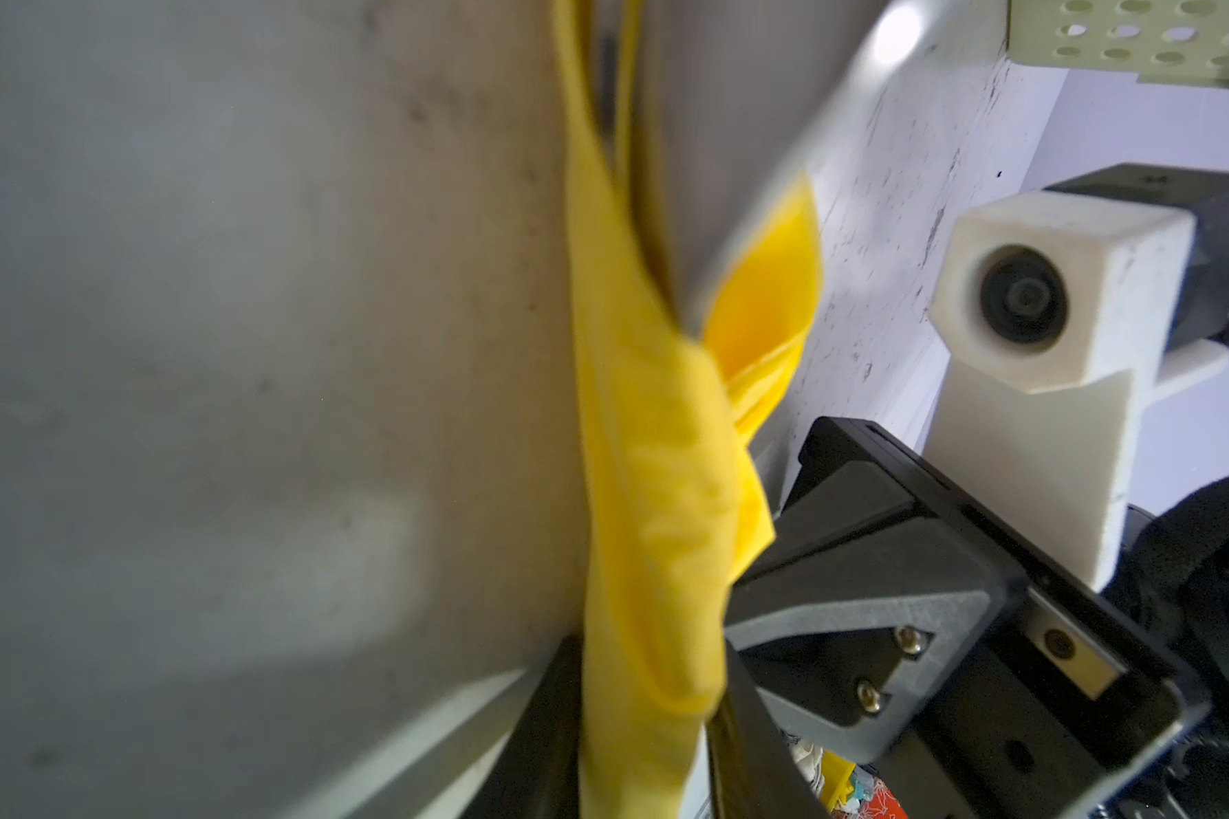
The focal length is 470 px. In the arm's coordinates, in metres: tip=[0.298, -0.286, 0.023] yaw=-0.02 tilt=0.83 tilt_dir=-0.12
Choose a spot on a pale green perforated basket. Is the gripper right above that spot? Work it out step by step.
Pale green perforated basket: pixel (1180, 52)
Spot straight below the gripper: (597, 624)
Offset right in the image ≈ 0.234 m
Offset up in the image ≈ 0.108 m
Image right, in the arm's axes = (cos(yaw), sin(yaw)) = (cos(-0.02), sin(-0.02)) = (1.000, -0.020)
Image up, in the arm's axes = (-sin(yaw), cos(yaw)) = (0.020, 1.000)
Move = offset right × image right + offset up × image up = 0.234 × (1.000, -0.020) + 0.108 × (0.020, 1.000) = (0.236, 0.103) m
Goal = tip + move = (0.298, -0.286) + (0.236, 0.103) = (0.534, -0.183) m
Length of the move = √(0.236² + 0.103²) = 0.257 m
Lined up (within 0.02 m)? 0.257 ≥ 0.02, so no
